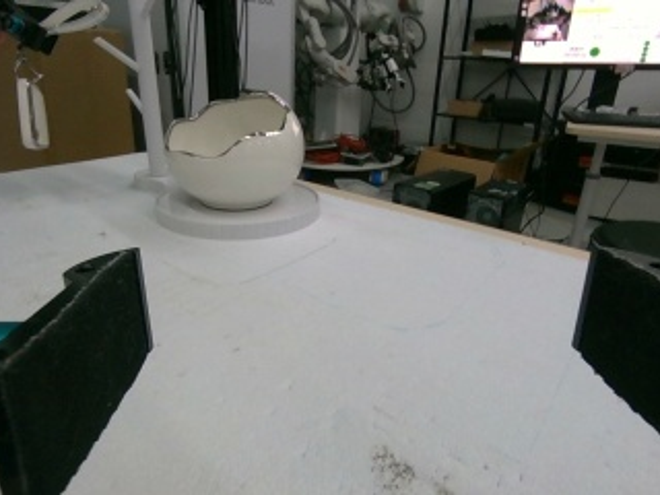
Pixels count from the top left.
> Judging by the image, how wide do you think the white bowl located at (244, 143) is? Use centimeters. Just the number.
12.6
